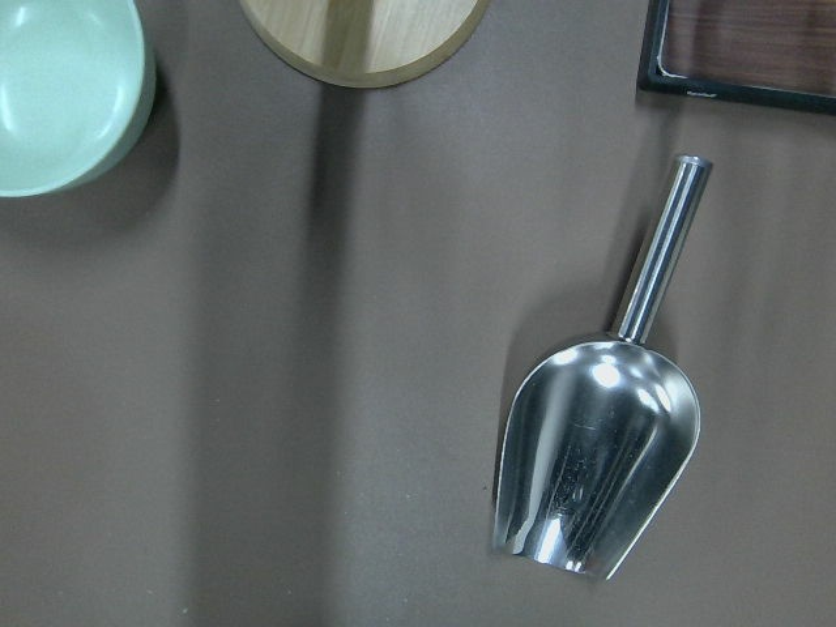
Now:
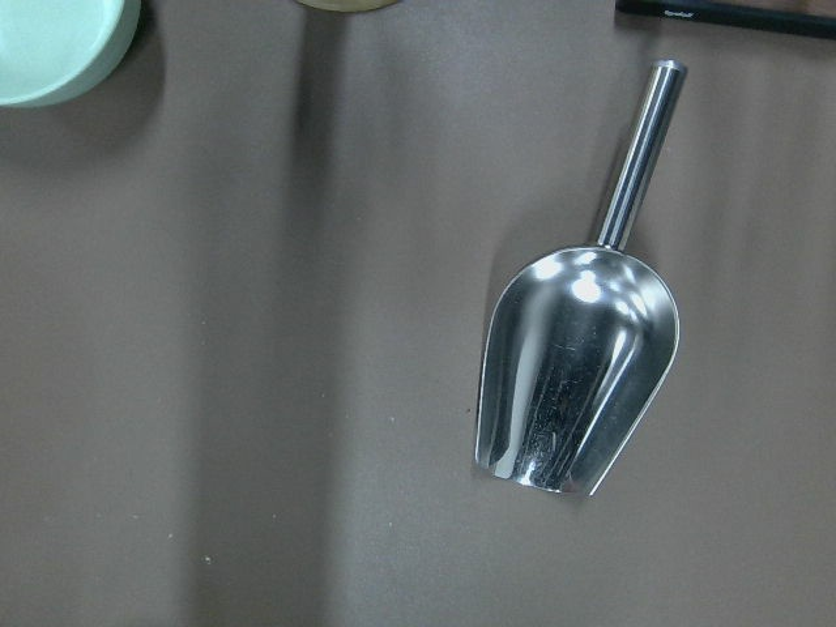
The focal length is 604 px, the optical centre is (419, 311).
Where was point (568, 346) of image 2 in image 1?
[587, 426]
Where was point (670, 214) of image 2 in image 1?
[689, 294]
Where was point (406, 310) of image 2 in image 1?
[423, 388]
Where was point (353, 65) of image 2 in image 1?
[370, 143]
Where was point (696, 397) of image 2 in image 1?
[713, 476]
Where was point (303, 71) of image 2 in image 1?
[319, 148]
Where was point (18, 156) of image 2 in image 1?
[30, 232]
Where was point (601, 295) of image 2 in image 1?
[621, 380]
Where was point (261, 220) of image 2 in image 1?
[277, 297]
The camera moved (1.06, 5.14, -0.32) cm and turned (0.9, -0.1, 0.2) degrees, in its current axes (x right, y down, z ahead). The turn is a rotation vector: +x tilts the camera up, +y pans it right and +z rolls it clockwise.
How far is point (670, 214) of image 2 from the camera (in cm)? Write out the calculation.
Same point in image 1: (689, 294)
Lens distortion: small
Corrected for the turn = (689, 294) rotated by (-0.9, 0.1, -0.2) degrees = (690, 303)
Shift in y = 303 - 214 = 89 px
Pixels from centre = 303 - 311 = -8 px
Depth = (focal length * move down - pixels from centre * move ahead) / shift = (604 * 5.14 - (-8) * (-0.32)) / 89 = (3104.56 - 2.56) / 89 = 3102 / 89 = 34.9 cm
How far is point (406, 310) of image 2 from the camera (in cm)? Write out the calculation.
Same point in image 1: (423, 388)
Lens distortion: small
Corrected for the turn = (423, 388) rotated by (-0.9, 0.1, -0.2) degrees = (424, 398)
Shift in y = 398 - 310 = 88 px
Pixels from centre = 398 - 311 = 87 px
Depth = (focal length * move down - pixels from centre * move ahead) / shift = (604 * 5.14 - 87 * (-0.32)) / 88 = (3104.56 - (-27.84)) / 88 = 3132.4 / 88 = 35.6 cm
